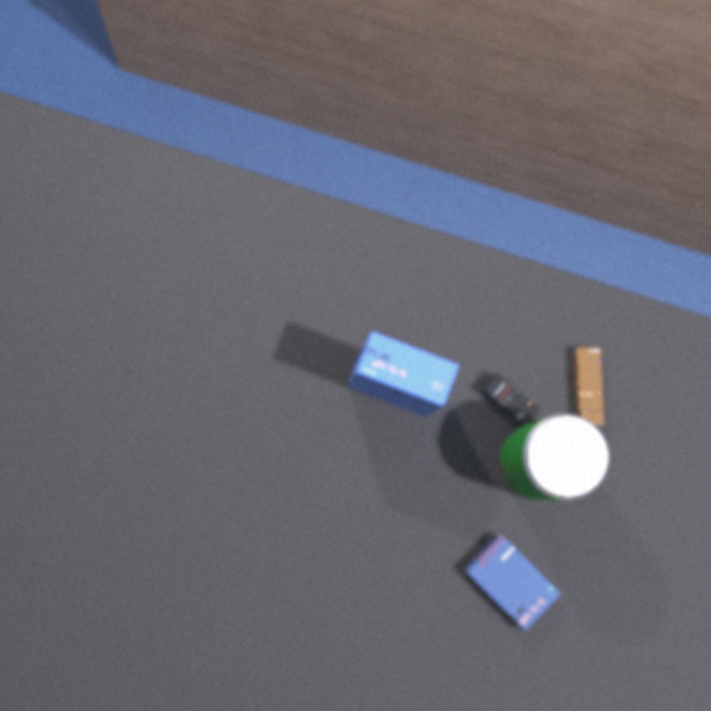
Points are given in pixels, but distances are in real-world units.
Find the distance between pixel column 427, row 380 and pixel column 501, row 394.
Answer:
12.5 centimetres.
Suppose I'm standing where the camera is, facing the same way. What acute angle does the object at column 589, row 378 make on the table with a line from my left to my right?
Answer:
88°.
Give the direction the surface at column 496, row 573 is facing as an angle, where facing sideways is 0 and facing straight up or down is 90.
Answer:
90°.
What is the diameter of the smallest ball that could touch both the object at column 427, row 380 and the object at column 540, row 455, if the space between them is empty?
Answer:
7.9 centimetres.
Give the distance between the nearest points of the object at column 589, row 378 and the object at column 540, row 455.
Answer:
1.4 centimetres.
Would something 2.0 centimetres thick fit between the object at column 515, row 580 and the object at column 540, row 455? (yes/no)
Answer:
Yes.
